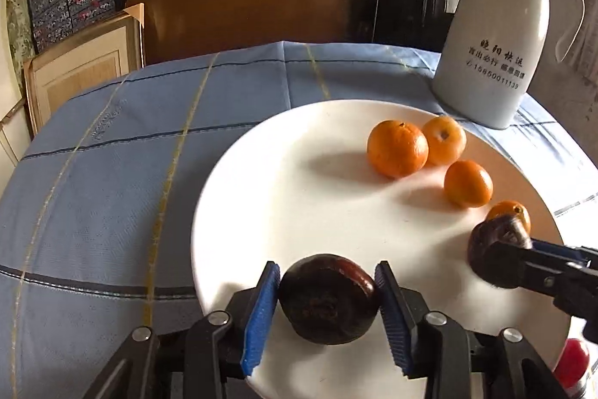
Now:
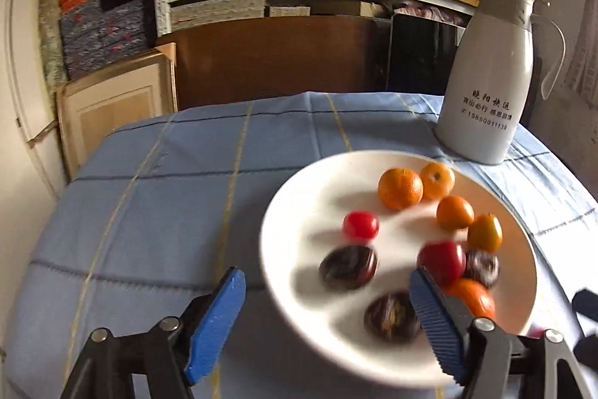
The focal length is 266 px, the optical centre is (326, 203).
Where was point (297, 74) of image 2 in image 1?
[274, 31]
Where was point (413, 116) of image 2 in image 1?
[405, 70]
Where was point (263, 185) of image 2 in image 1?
[215, 146]
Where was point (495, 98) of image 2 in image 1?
[507, 52]
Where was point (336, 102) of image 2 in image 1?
[315, 51]
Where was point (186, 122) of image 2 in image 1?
[141, 80]
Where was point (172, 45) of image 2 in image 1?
[140, 5]
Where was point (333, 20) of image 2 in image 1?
out of view
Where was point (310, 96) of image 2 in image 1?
[284, 45]
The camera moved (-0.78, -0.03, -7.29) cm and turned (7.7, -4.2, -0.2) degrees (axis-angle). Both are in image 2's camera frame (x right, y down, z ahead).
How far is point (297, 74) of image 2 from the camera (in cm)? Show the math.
Same point in image 1: (274, 31)
Lens distortion: too large to triangulate
Depth by eye ≈ 97.5 cm
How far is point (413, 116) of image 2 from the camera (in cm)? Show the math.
Same point in image 1: (405, 70)
Lens distortion: too large to triangulate
Depth by eye ≈ 46.8 cm
